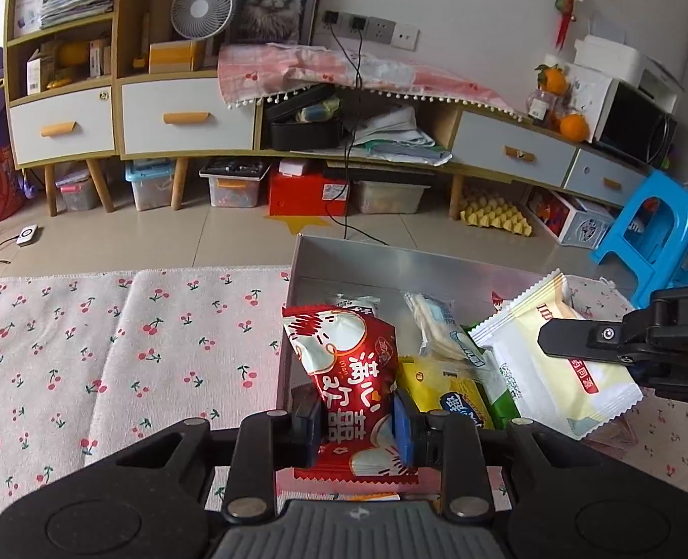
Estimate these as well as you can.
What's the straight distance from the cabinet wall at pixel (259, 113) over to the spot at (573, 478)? Approximately 0.967 m
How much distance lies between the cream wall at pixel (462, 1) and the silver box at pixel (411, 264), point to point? Approximately 1.153 m
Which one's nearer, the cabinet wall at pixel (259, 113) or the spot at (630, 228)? The cabinet wall at pixel (259, 113)
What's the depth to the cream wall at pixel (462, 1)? Approximately 0.950 m
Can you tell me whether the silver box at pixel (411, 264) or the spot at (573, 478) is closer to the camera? The spot at (573, 478)
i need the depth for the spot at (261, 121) Approximately 0.887 m
